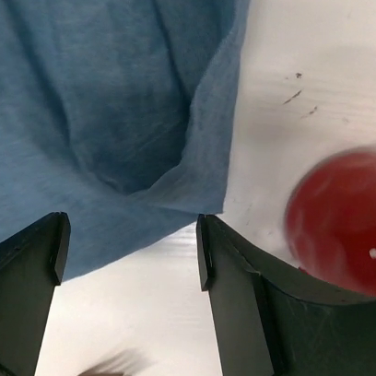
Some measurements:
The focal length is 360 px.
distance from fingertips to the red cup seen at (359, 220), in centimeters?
10.1 centimeters
